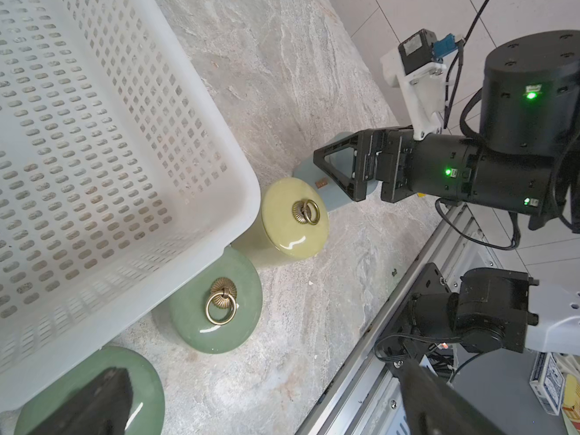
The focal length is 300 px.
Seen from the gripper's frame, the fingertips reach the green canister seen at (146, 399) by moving 3 inches to the left, 4 inches down and 2 inches forward.
